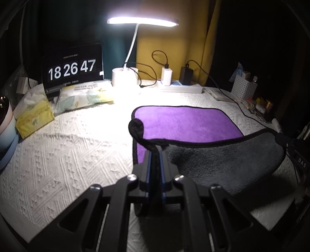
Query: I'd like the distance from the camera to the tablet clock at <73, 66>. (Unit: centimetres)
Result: About 31.2 centimeters.
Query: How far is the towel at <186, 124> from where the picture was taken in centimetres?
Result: About 28.5 centimeters.
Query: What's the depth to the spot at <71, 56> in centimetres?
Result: About 29.8 centimeters.
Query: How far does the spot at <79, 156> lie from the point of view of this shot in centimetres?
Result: About 18.3 centimeters.
